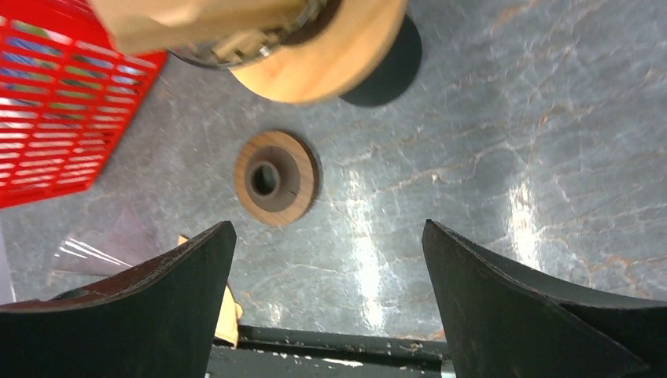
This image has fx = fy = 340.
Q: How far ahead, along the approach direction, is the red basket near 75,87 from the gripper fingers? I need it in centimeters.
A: 22.4
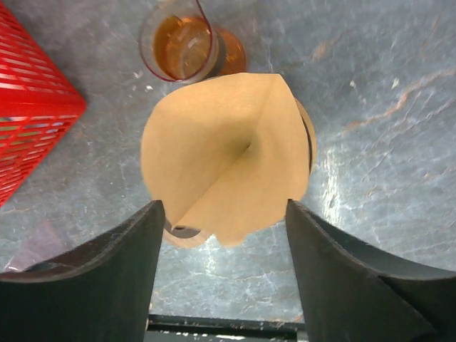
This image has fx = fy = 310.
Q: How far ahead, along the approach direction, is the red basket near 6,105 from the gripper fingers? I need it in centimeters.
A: 16.2
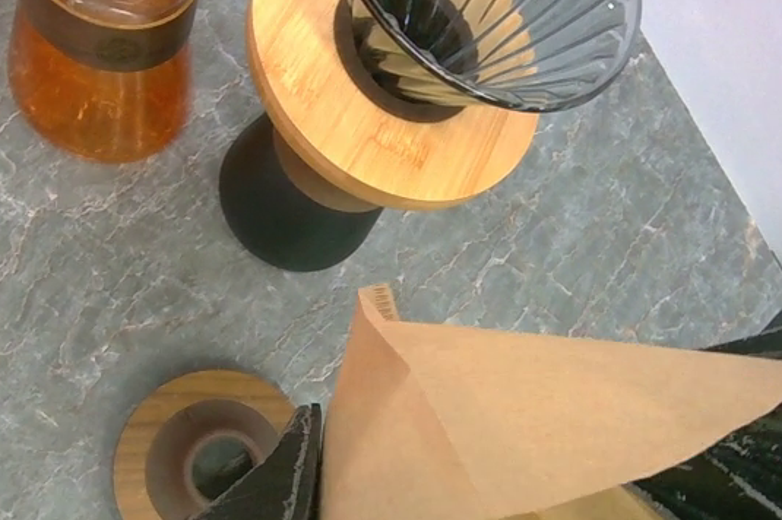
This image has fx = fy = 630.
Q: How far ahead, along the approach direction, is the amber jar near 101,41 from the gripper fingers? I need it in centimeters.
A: 16.3
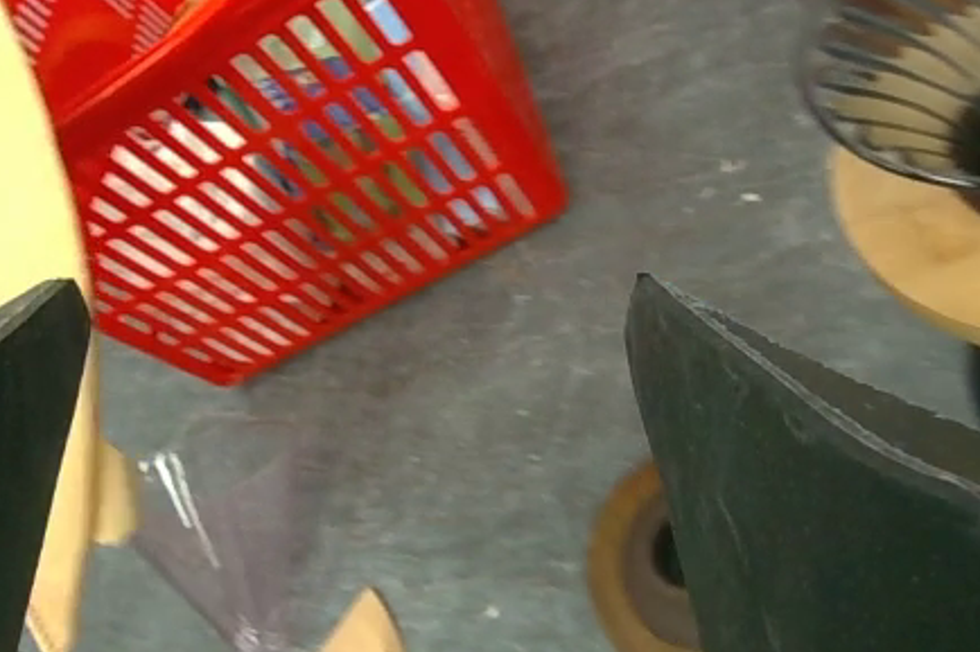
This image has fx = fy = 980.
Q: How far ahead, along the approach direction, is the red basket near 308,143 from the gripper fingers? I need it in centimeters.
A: 23.3
